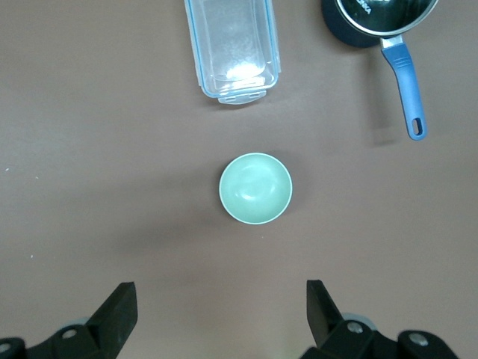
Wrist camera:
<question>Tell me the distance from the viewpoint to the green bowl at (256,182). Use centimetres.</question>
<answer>Approx. 58 centimetres</answer>
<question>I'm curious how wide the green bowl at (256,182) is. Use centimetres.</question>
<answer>Approx. 14 centimetres</answer>
